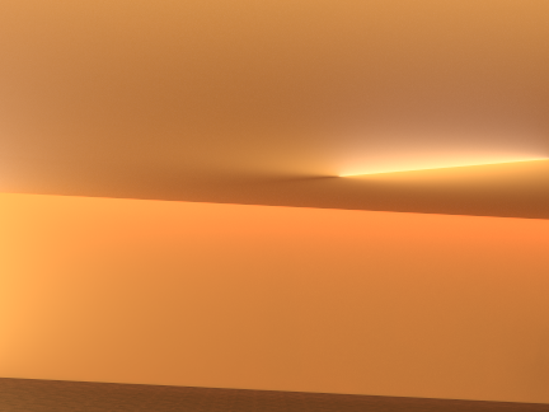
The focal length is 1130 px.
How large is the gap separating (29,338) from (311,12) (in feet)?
25.2

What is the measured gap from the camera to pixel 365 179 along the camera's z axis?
314 inches

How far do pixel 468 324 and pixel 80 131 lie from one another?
5.46 m

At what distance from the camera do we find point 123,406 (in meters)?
8.28

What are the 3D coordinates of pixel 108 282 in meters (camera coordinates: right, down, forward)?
(-1.58, 0.73, 10.69)

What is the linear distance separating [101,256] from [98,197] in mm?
556

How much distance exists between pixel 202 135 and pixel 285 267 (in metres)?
4.58

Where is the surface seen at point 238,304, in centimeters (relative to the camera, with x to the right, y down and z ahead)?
(-34, 94, 1068)

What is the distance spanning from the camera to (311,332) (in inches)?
420

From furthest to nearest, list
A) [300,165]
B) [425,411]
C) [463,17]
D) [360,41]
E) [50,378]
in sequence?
[50,378] > [425,411] > [300,165] > [360,41] > [463,17]

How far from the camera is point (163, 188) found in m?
9.27

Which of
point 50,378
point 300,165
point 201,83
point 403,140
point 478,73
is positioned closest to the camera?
point 478,73

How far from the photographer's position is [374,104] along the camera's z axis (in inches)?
201

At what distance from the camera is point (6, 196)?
10.8 metres

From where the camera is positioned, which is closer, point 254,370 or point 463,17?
point 463,17

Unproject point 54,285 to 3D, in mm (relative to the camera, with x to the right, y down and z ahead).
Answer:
(-2095, 756, 10676)

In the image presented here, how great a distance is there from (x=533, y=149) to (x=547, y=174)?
1.09 metres

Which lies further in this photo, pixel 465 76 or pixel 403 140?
pixel 403 140

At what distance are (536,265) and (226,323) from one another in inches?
118

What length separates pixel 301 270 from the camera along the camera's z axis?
10.7 meters

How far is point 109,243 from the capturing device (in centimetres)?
1072

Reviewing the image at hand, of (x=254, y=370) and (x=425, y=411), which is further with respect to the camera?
(x=254, y=370)

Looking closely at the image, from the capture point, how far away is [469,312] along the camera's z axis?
10699 millimetres
